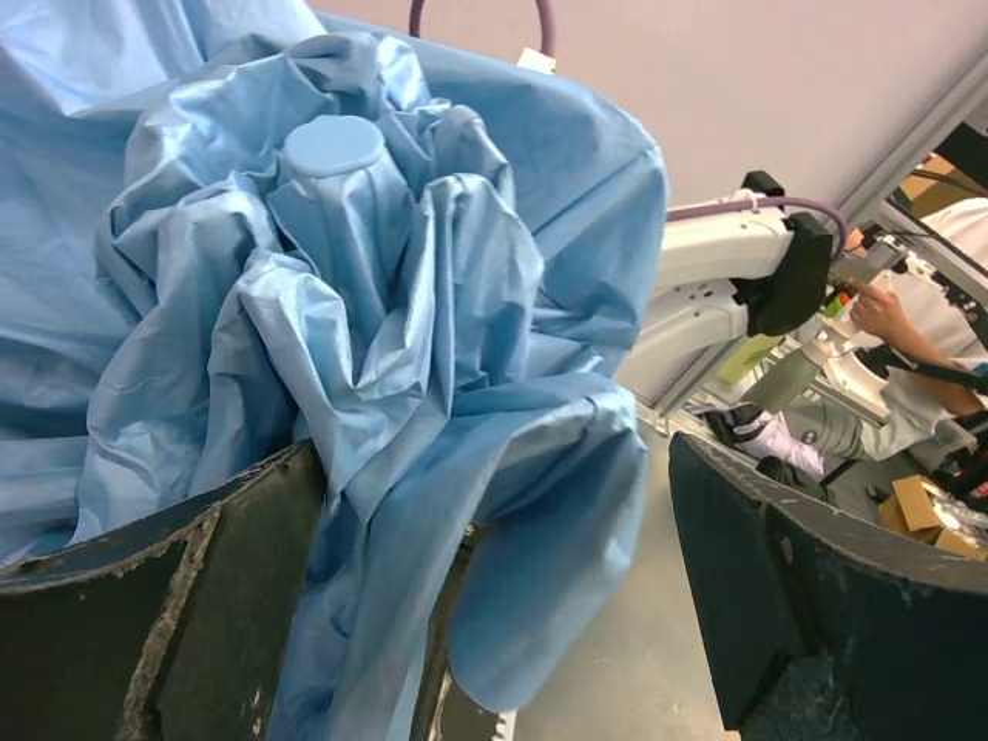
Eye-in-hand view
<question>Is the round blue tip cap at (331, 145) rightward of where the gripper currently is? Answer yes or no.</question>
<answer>no</answer>
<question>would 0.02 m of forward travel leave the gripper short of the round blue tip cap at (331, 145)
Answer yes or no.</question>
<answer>yes</answer>
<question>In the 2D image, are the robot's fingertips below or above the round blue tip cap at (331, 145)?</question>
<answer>below</answer>
